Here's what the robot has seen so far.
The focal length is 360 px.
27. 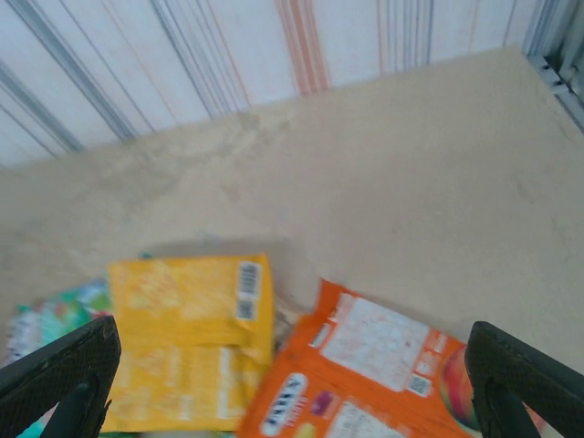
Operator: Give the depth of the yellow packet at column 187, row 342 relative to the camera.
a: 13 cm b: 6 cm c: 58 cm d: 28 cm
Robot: d
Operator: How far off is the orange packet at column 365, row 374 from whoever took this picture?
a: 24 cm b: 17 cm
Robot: a
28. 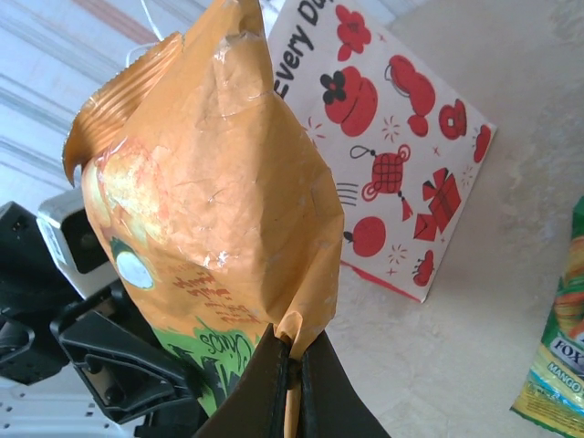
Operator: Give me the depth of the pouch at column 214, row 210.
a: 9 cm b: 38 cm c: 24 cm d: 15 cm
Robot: a
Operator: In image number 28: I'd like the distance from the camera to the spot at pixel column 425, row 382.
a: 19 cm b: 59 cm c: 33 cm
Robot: c
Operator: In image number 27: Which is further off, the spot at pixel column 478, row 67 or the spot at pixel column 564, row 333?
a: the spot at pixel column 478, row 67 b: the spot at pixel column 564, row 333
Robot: a
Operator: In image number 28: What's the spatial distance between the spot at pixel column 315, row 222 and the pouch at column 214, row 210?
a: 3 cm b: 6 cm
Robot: a
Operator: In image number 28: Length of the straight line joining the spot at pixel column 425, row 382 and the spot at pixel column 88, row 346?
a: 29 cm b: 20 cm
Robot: a
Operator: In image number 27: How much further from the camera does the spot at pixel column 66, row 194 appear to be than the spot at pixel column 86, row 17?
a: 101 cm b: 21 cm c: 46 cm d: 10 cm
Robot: d
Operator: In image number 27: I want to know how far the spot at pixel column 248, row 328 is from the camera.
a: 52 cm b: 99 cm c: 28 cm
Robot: c
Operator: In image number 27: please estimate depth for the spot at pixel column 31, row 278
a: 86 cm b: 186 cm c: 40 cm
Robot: c
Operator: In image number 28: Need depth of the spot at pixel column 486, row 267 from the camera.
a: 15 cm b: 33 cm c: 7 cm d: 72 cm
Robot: b
